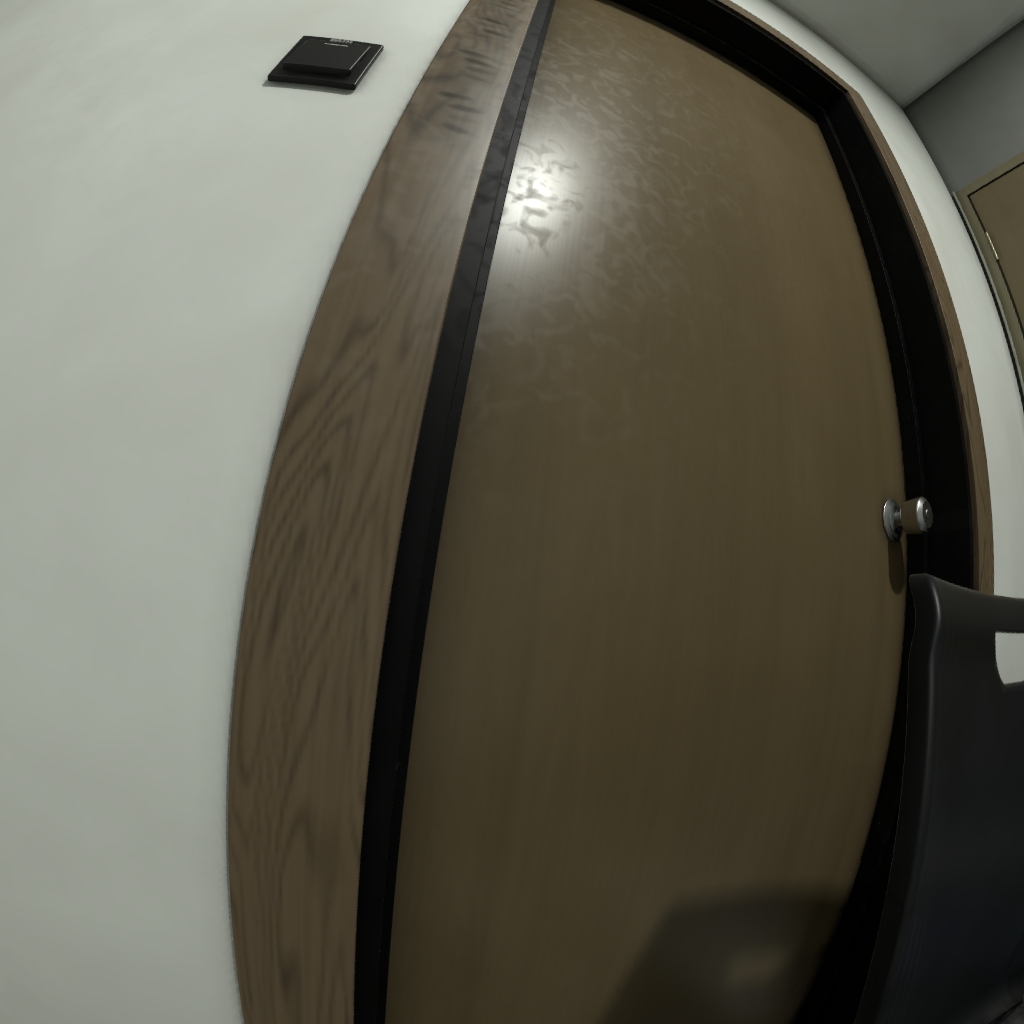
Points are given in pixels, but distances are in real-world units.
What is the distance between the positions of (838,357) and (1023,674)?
30.01 inches

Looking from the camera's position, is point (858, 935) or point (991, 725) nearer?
point (991, 725)

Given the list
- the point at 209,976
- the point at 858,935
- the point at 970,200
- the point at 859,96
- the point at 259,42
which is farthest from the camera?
the point at 970,200

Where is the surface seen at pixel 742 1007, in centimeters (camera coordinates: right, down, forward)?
(34.1, 73.2, 41.8)

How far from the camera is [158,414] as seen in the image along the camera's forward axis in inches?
9.76

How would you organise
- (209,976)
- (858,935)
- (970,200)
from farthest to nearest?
(970,200) > (858,935) > (209,976)

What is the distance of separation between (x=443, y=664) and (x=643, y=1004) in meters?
0.523

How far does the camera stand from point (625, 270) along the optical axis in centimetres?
50.5

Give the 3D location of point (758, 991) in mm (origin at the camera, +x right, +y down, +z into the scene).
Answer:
(366, 711, 429)

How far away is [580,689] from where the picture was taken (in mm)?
418

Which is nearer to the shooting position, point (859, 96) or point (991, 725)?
point (991, 725)

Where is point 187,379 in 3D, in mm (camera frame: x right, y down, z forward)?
(-200, -82, 256)

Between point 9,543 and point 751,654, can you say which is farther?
point 751,654

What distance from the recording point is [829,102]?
2.502ft

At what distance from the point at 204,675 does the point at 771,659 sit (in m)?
0.533

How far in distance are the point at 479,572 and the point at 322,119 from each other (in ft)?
1.356

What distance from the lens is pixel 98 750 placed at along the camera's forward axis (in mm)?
205

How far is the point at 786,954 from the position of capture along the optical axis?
451mm

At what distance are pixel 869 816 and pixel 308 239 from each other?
97.5 cm

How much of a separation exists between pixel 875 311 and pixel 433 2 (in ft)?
2.798

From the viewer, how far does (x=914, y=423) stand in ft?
2.020

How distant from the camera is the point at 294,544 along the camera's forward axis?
25.3 centimetres

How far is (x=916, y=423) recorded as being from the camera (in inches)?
24.19
